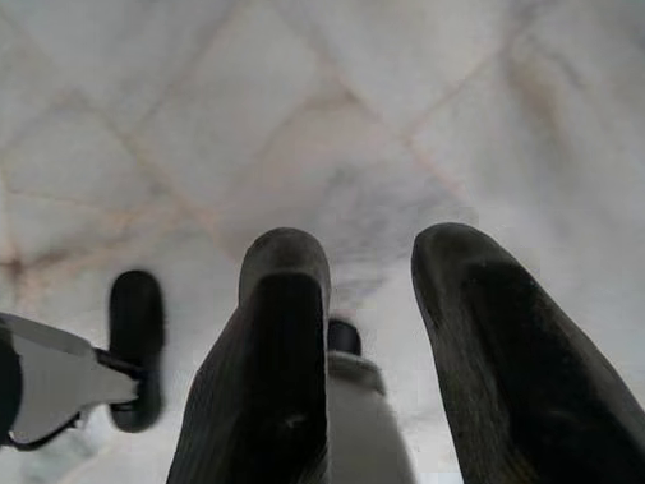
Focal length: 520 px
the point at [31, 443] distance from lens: 0.403 meters.
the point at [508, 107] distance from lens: 0.653 meters.
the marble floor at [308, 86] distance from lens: 0.654 meters.
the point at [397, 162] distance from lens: 0.655 meters.
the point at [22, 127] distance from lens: 0.661 meters.
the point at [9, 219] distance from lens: 0.662 meters.
